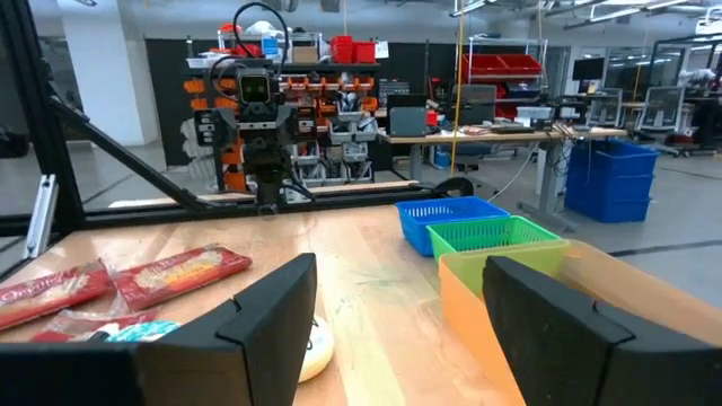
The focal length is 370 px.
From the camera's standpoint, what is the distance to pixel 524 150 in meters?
4.986

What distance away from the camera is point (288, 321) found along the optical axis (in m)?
0.080

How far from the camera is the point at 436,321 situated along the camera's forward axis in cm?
39.5

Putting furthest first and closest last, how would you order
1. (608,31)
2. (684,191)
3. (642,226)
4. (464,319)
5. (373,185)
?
(608,31)
(684,191)
(642,226)
(373,185)
(464,319)

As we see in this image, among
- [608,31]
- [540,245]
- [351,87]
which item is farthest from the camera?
[608,31]

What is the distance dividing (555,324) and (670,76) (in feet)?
21.802

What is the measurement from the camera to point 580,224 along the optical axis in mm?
2878

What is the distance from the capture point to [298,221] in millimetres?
701

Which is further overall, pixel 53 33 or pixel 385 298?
pixel 53 33

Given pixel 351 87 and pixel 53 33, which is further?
pixel 53 33

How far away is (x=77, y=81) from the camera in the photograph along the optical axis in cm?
435.4

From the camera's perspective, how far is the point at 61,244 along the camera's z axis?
610 mm

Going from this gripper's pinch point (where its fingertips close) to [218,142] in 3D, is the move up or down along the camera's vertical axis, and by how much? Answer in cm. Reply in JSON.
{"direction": "up", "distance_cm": 11.0}

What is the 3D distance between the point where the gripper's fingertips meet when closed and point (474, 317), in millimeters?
255

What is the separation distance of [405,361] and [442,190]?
52.0 centimetres

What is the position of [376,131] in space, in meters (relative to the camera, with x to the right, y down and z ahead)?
(0.083, -0.465, 2.319)

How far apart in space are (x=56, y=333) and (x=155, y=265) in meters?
0.127

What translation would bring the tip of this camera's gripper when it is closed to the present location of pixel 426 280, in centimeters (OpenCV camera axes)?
(7.3, 8.1, 37.1)

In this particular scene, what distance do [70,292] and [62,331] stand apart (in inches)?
2.61

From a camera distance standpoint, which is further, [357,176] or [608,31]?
[608,31]

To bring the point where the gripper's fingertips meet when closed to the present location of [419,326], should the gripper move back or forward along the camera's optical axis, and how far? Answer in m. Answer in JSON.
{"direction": "forward", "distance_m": 0.280}

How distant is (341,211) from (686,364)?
70.8 cm

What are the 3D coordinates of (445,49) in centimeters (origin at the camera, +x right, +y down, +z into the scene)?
(103.3, -196.2, 458.1)

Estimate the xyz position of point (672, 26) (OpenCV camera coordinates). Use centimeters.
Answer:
(425.7, -245.0, 497.2)

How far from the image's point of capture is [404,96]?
7.388ft

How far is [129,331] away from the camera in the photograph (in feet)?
1.091

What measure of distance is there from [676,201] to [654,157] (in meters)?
0.993
